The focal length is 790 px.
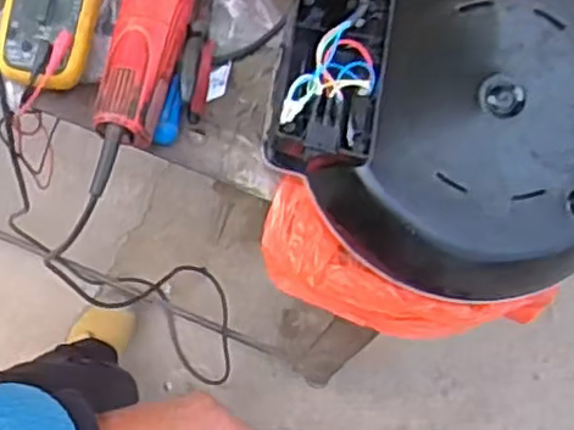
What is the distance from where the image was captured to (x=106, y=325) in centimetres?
132.0

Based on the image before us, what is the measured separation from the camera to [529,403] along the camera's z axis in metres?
1.509

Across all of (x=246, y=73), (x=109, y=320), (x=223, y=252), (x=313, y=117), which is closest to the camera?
(x=313, y=117)

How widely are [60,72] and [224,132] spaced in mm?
164

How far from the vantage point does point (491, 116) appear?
0.710 meters

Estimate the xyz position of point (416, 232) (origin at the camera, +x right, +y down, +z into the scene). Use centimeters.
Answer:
(10.4, 1.5, 67.4)

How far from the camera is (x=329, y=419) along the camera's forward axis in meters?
1.402

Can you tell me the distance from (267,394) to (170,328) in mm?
211

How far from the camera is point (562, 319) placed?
1.527 m

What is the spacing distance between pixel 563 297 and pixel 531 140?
91.6 cm

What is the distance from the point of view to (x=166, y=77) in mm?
721

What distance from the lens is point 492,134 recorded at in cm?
70.5

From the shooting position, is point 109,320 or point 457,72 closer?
point 457,72

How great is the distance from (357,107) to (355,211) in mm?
183

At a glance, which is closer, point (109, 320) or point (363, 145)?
point (363, 145)

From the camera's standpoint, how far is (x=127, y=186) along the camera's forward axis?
1.396 meters

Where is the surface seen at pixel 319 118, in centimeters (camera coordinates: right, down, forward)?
(2.5, -7.8, 67.3)

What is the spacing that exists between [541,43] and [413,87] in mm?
118

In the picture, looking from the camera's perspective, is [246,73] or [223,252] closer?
[246,73]

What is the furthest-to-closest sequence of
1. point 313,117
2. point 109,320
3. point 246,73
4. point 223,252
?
point 223,252 > point 109,320 > point 246,73 > point 313,117

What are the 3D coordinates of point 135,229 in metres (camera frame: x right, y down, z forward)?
(-0.271, 0.025, 1.414)

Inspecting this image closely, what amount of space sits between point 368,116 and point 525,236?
0.530ft

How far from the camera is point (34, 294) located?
1360mm
